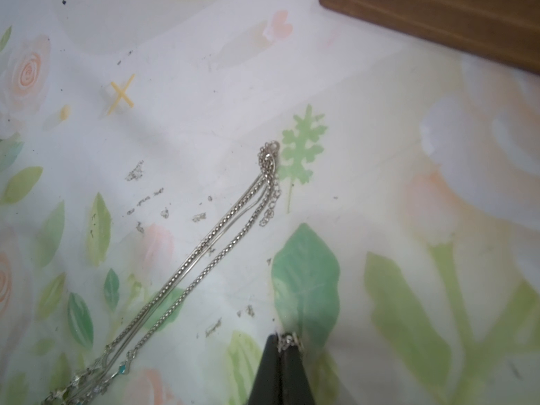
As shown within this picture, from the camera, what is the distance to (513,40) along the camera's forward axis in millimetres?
75

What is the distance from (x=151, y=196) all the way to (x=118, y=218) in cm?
2.9

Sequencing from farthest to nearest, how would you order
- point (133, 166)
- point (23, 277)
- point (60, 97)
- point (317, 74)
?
point (60, 97)
point (23, 277)
point (133, 166)
point (317, 74)

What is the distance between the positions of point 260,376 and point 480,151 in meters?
0.11

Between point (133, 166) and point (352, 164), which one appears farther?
point (133, 166)

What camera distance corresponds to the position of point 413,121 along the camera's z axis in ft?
0.31

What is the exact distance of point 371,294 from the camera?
0.293 ft

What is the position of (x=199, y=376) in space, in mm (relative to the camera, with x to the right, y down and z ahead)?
(-34, 79, 112)

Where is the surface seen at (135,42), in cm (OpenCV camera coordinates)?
(-9.7, -10.8, 17.6)

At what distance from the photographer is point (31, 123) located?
0.21m

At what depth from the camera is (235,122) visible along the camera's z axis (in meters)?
0.13

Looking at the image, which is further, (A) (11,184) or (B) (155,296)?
(A) (11,184)

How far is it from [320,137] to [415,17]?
53 mm

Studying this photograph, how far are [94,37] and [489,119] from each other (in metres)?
0.27

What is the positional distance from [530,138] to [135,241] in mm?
189

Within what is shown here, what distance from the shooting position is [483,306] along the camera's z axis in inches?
2.97

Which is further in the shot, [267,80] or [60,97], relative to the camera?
[60,97]

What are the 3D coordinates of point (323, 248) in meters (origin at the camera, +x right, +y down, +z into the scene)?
(0.023, 0.019, 0.100)

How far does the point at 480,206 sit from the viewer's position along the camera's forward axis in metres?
0.08

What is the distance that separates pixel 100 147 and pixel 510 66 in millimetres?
226

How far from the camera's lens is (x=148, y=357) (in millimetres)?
125

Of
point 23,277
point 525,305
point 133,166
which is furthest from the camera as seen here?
point 23,277

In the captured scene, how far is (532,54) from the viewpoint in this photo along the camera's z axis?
2.93 inches
